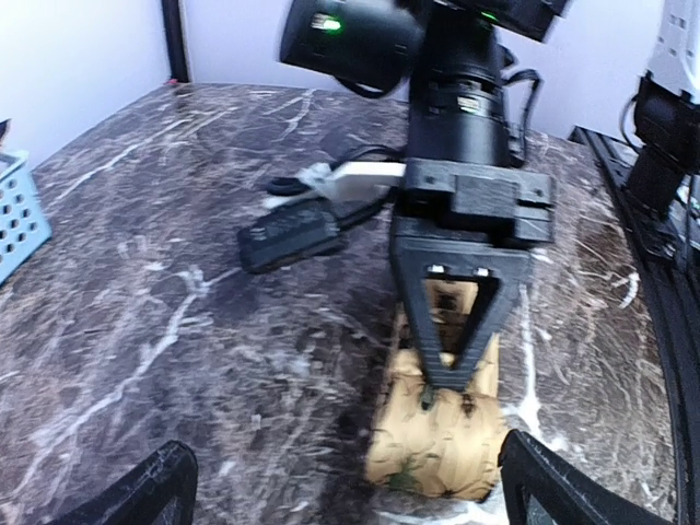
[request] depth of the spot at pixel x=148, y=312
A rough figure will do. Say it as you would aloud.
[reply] twenty-three centimetres
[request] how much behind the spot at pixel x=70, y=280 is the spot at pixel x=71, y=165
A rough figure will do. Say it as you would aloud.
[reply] thirteen centimetres
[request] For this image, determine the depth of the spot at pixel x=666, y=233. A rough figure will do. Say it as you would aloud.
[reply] twenty-eight centimetres
